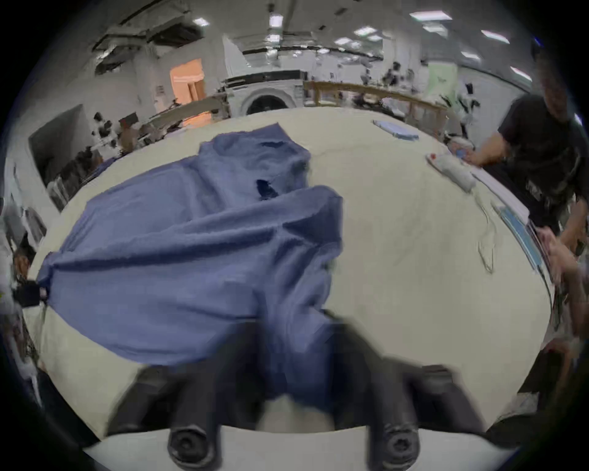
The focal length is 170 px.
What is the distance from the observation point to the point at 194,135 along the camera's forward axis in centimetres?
54.9

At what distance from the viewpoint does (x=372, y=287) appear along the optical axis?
0.118 metres

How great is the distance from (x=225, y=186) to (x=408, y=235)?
0.608 ft

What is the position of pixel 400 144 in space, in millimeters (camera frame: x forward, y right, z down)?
(347, 265, -229)

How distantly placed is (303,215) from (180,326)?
0.112m

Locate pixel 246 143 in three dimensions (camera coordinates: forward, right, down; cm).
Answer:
(26.5, -8.3, -15.9)

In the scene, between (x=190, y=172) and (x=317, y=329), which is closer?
(x=317, y=329)

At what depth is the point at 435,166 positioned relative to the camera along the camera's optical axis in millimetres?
256

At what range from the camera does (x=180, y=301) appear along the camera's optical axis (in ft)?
0.299

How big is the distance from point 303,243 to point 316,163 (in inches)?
7.22

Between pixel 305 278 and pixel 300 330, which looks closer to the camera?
pixel 300 330

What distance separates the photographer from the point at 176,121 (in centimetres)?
111.1

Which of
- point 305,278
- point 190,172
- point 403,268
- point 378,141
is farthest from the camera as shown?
point 378,141

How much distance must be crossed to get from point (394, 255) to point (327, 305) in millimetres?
83

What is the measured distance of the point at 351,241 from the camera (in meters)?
0.147

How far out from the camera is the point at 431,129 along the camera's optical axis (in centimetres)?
278.7

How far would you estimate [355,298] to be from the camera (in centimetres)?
11.4

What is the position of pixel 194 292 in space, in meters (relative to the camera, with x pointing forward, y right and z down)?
(0.095, -0.064, 0.036)

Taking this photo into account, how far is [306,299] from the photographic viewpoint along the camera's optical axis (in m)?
0.092

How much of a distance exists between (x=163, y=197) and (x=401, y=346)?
0.879ft

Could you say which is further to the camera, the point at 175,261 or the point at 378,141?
the point at 378,141

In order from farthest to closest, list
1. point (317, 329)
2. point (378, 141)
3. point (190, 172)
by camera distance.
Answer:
point (378, 141) > point (190, 172) > point (317, 329)

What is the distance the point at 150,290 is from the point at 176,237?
0.153 ft
